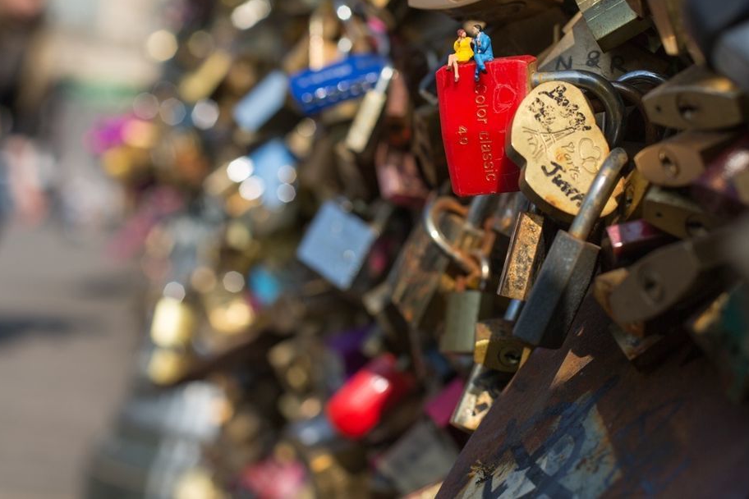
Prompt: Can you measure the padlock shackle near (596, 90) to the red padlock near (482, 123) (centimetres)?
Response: About 3.6cm

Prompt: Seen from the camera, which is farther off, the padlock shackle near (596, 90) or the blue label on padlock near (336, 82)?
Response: The blue label on padlock

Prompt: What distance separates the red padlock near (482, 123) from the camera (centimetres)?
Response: About 47.5cm

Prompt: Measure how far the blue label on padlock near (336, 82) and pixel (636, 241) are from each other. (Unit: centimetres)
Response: About 22.5cm

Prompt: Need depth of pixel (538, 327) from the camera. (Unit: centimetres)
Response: About 44.3cm

